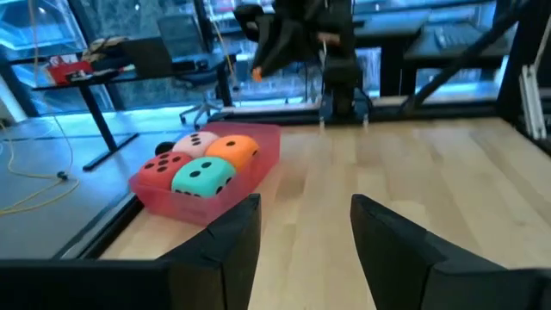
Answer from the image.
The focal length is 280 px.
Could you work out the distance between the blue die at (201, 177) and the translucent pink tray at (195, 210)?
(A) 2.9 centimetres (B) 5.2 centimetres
B
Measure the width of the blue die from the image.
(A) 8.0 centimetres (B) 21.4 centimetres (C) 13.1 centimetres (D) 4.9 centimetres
A
